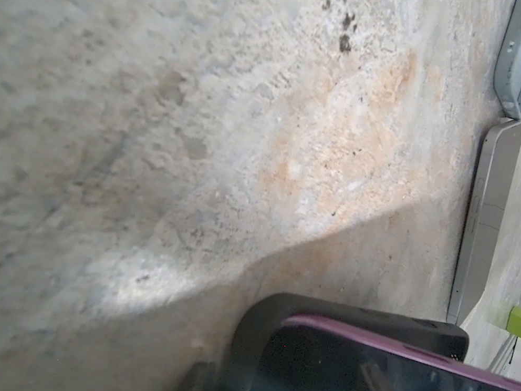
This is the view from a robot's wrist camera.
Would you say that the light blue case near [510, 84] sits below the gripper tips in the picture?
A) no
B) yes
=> A
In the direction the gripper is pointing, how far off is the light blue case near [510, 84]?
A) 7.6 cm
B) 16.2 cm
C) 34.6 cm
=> B
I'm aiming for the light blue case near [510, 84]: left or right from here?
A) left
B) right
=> B
